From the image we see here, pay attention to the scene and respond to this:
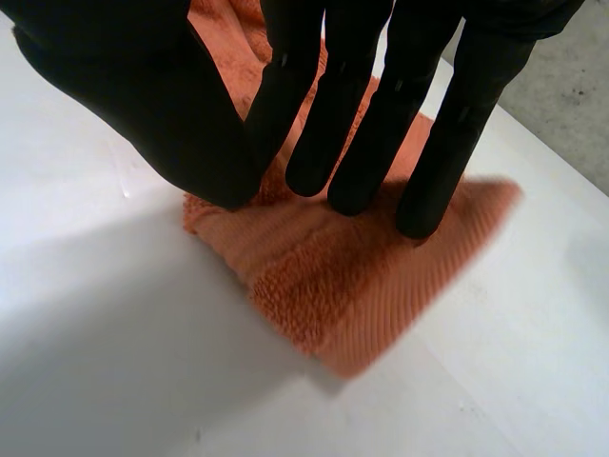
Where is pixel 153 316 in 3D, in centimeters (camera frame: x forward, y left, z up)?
(12.1, 4.8, -3.0)

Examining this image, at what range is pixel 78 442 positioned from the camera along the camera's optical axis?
0.311 ft

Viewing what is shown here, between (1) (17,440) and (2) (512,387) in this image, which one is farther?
(2) (512,387)

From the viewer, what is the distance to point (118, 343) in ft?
0.368

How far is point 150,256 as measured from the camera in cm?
13.3

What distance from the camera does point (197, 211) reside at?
14.4cm

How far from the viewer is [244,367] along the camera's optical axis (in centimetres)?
12.3

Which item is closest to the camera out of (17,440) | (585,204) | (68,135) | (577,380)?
(17,440)

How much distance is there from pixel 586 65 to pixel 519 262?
42.7cm

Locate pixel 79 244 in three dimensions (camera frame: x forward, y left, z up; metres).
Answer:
(0.126, 0.075, -0.006)

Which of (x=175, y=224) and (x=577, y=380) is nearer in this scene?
(x=175, y=224)

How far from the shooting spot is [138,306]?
0.397 ft

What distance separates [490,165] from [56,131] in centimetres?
39.0

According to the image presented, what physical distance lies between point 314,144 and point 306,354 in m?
0.076

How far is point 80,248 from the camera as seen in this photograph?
0.411 feet

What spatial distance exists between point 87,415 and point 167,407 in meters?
0.020

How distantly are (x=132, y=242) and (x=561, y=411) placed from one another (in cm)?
21.2

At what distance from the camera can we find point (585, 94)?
526mm

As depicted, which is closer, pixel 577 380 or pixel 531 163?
pixel 577 380

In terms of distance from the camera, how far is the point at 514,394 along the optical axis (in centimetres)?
17.4

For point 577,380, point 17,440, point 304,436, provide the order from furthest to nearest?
point 577,380 > point 304,436 > point 17,440

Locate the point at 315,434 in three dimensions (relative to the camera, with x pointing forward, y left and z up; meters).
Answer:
(0.120, -0.005, -0.067)

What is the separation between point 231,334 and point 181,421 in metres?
0.031
